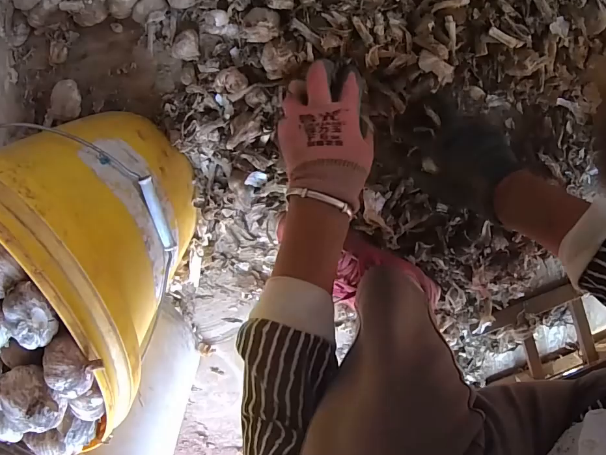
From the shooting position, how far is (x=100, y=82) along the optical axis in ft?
1.573

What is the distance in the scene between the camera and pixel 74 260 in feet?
0.781

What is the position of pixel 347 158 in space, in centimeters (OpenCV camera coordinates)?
(4.1, -6.6, 37.6)

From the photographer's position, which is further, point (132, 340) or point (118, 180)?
point (118, 180)

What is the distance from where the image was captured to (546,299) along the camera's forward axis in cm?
57.5

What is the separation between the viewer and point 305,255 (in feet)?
1.205

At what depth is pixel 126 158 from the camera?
1.257ft

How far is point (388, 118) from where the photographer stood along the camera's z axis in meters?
0.457

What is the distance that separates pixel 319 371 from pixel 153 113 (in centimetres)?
38.0

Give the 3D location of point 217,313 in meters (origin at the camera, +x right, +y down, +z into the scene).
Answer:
(-0.144, 0.141, 0.645)

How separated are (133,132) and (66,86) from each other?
0.481 ft

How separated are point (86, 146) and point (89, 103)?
0.646ft

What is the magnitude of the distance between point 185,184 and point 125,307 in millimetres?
230

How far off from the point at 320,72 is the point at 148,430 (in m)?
0.484

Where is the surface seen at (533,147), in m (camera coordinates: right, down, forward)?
(0.300, -0.111, 0.458)

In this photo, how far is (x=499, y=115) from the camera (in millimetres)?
458

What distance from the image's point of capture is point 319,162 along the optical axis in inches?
14.90

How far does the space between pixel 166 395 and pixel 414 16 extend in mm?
606

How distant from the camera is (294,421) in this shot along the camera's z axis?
0.315 metres
